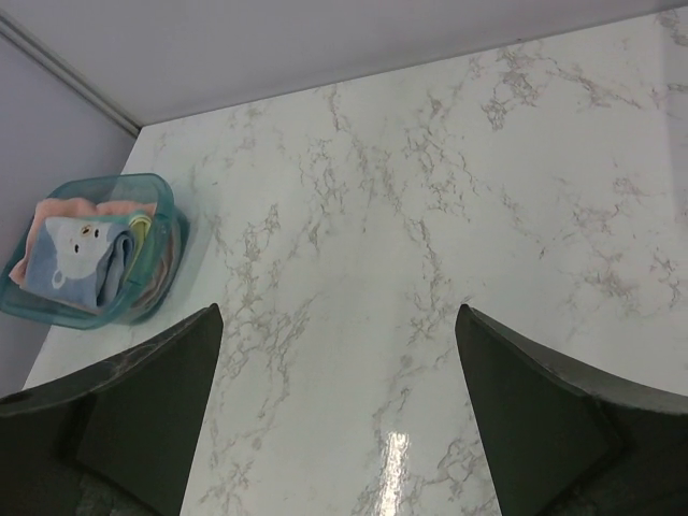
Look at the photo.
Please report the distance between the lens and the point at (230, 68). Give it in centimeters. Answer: Its depth is about 70.9 cm.
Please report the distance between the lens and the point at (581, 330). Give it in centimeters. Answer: Its depth is about 37.1 cm.
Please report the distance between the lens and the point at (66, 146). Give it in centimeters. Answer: Its depth is about 82.0 cm.
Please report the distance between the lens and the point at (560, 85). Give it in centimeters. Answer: Its depth is about 48.4 cm.
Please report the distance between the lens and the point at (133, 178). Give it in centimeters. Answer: Its depth is about 70.4 cm.
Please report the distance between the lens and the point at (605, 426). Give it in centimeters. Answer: Its depth is about 6.6 cm.
